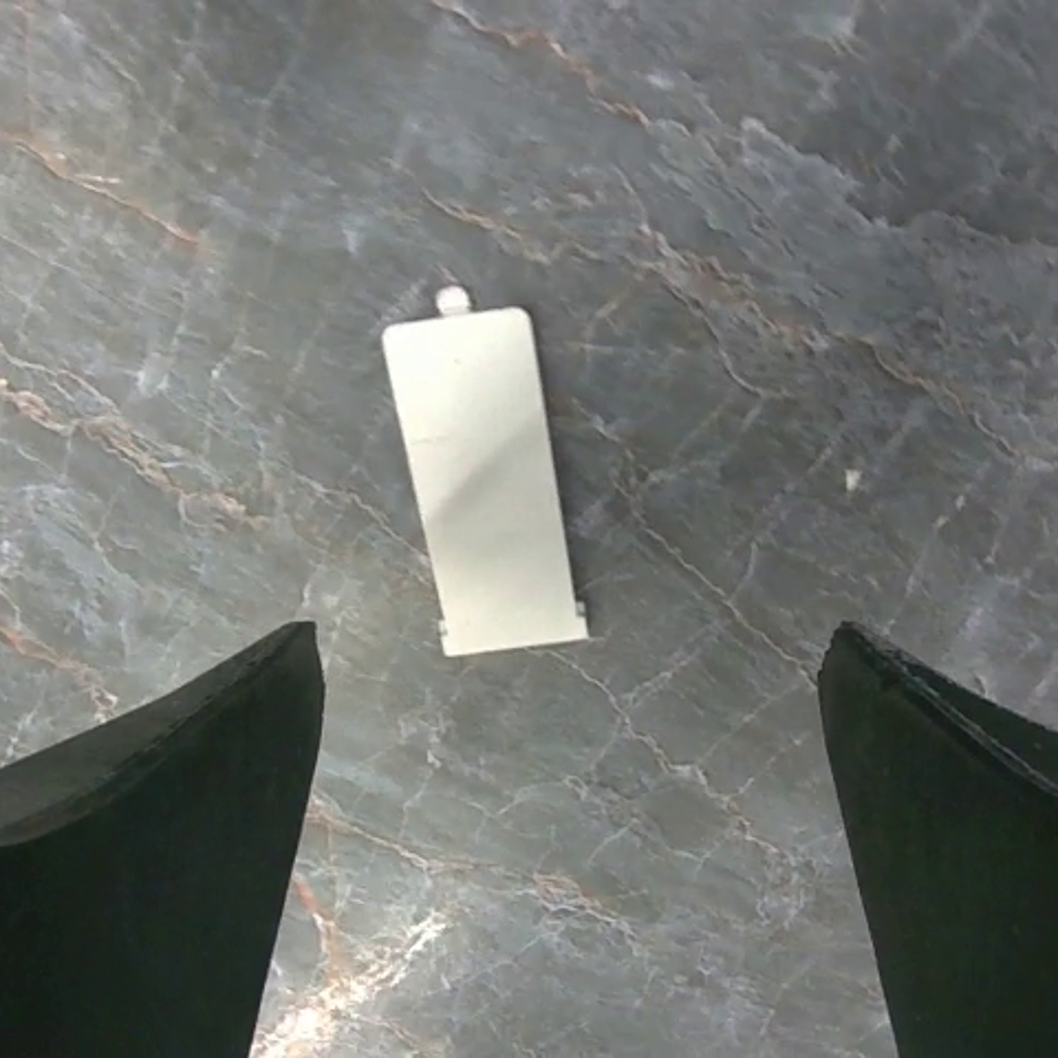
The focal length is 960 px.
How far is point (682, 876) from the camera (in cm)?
20.3
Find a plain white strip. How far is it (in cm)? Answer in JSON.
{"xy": [483, 481], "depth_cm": 16.5}
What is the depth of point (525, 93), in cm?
14.1
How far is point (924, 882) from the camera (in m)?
0.10
